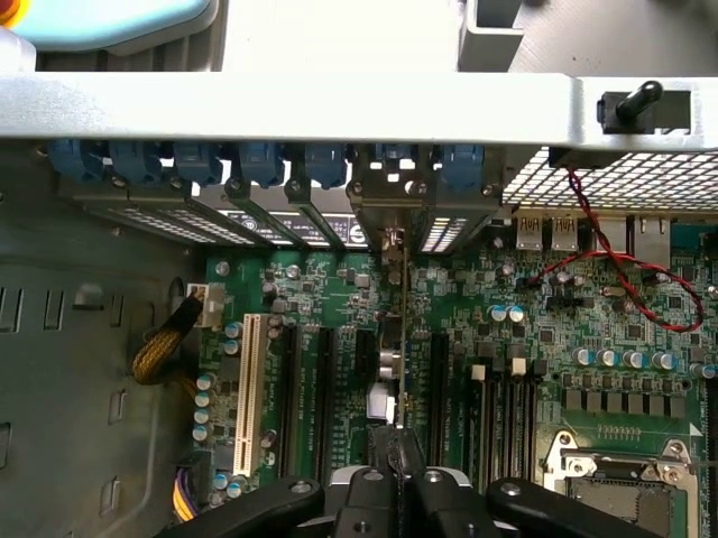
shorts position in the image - Not found.
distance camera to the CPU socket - 23 centimeters.
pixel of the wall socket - Not in frame.
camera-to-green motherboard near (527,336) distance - 24 centimeters.
